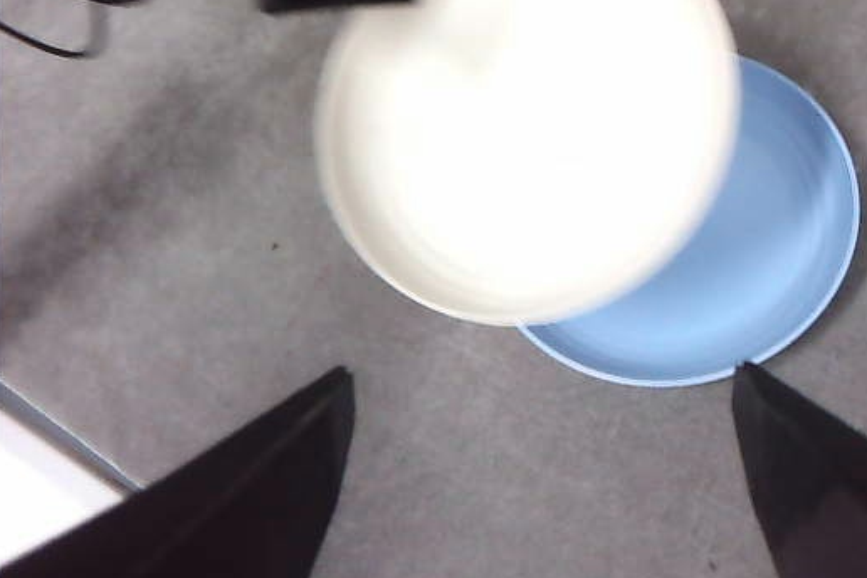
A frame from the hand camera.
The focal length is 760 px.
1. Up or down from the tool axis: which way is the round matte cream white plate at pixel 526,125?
Move down.
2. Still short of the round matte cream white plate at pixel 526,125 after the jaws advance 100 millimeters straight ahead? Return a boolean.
True
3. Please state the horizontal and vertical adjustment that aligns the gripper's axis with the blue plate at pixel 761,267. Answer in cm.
Shift 11.4 centimeters to the right and 10.0 centimeters down.
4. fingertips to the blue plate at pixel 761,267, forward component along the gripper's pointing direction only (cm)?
25.2 centimeters.
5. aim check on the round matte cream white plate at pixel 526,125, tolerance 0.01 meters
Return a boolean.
False
